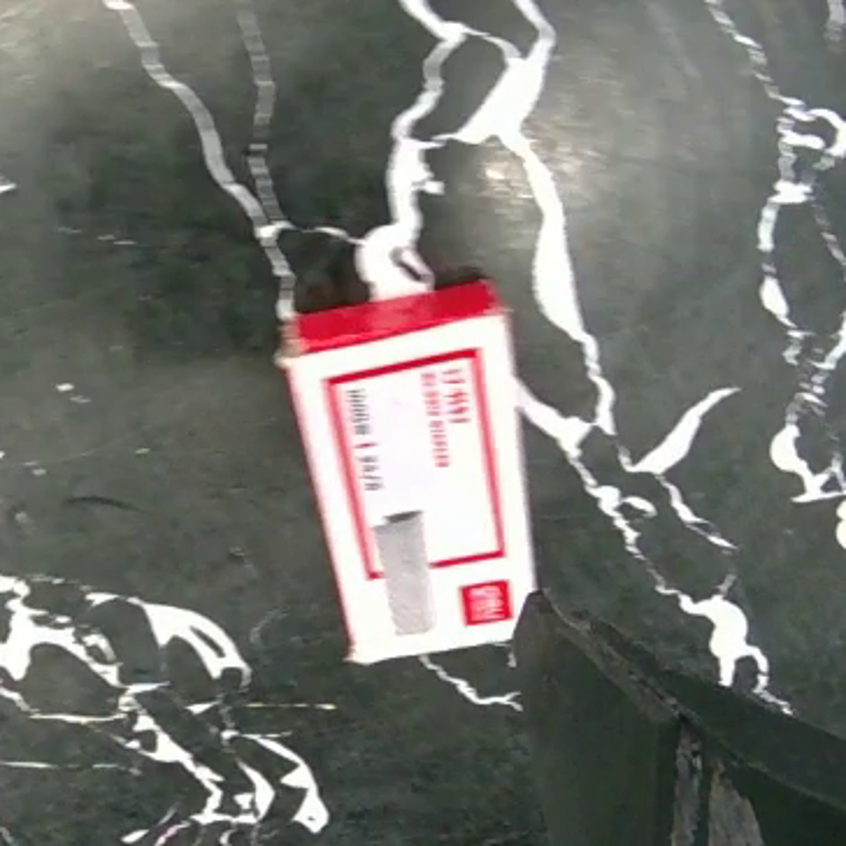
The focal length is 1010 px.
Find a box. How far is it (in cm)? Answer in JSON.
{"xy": [400, 363], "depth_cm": 17.1}
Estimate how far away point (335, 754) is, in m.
0.24
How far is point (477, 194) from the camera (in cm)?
17.2
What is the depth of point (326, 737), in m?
0.23
